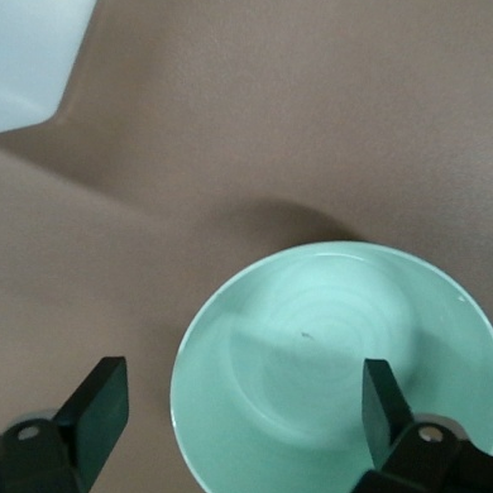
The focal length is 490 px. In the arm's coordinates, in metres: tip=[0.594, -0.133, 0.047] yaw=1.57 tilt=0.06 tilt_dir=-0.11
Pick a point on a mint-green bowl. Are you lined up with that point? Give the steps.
Mint-green bowl: at (268, 363)
Where the gripper would land: (250, 341)
Error right in the picture ≈ 0.007 m
Error up in the picture ≈ -0.010 m
Picture right, in the arm's axes = (cos(yaw), sin(yaw)) = (cos(1.57), sin(1.57)) = (0.001, 1.000)
Picture up, in the arm's axes = (-sin(yaw), cos(yaw)) = (-1.000, 0.001)
Move = error right × picture right + error up × picture up = 0.007 × (0.001, 1.000) + (-0.010) × (-1.000, 0.001) = (0.010, 0.007) m
New position = tip + move = (0.594, -0.133) + (0.010, 0.007) = (0.604, -0.126) m
Length of the move = √(0.010² + 0.007²) = 0.012 m
Lined up (within 0.02 m)? 0.012 < 0.02, so yes
